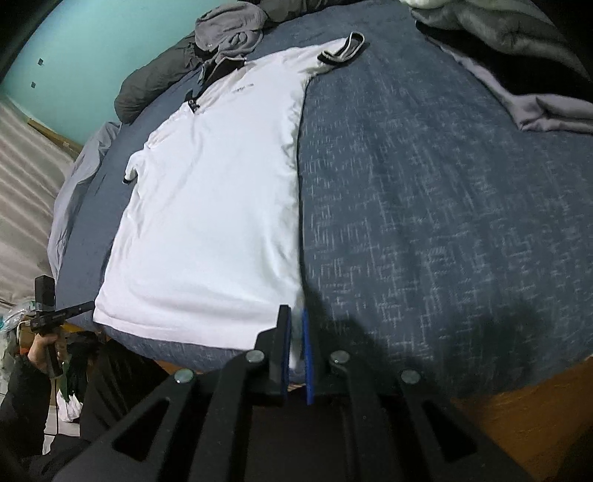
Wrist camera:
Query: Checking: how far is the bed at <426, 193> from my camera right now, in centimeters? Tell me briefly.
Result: From the viewpoint of this photo, the bed at <426, 193> is 15.0 centimeters away.
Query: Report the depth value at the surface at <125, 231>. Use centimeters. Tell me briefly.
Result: From the lens, the surface at <125, 231> is about 38.2 centimeters away.
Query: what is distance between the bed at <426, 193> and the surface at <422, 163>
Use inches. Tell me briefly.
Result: The surface at <422, 163> lies at a distance from the bed at <426, 193> of about 1.3 inches.
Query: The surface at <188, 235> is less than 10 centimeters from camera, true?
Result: no
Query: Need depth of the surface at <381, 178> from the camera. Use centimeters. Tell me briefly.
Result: Along the camera's viewing axis, the surface at <381, 178> is 17.4 centimeters out.
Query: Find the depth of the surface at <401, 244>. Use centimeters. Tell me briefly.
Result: The camera sees the surface at <401, 244> at a depth of 14.4 centimeters.
